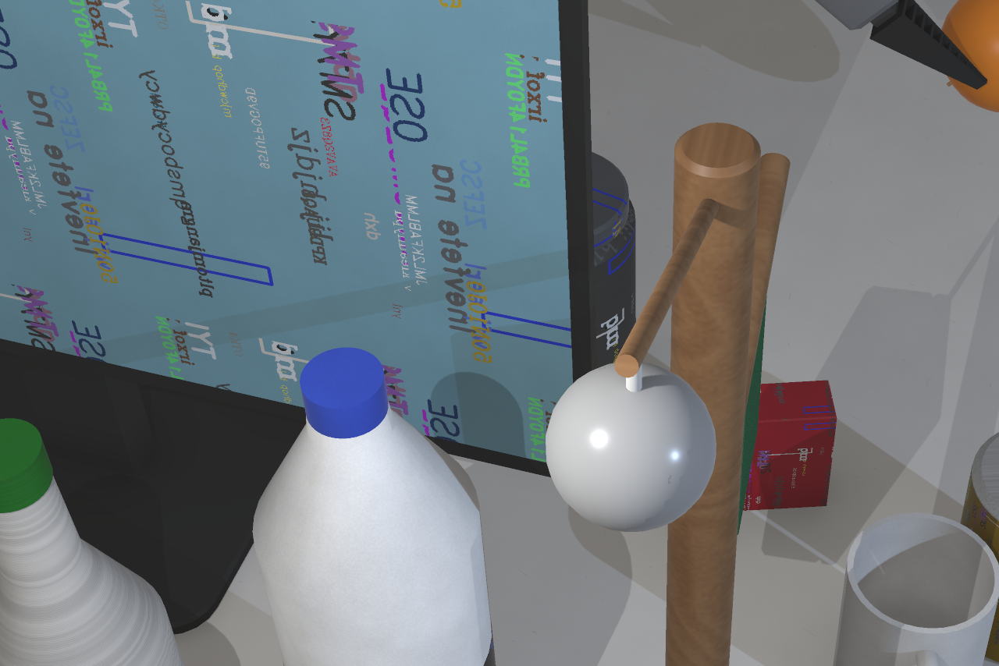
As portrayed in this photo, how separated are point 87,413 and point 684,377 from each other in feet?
1.669

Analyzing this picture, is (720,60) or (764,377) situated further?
(720,60)

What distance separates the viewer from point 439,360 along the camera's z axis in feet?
2.694

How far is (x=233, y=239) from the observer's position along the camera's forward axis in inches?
31.93

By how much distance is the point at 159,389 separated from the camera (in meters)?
1.044

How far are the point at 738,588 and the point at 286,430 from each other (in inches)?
10.84

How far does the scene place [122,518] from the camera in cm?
97.4

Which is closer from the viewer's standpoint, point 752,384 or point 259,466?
point 752,384

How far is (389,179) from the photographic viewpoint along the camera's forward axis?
750 mm

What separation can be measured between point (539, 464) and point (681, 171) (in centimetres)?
37.3

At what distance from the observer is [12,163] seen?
2.712 feet

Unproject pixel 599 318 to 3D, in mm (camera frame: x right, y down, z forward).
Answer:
(54, -8, 949)

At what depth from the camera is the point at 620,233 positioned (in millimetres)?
931

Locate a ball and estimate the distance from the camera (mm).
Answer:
(631, 448), 390 mm

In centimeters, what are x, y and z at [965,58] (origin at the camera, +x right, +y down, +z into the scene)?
(27.2, -16.1, 102.4)

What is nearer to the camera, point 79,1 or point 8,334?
point 79,1

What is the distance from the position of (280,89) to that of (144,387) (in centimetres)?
36.0

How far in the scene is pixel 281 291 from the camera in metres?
0.825
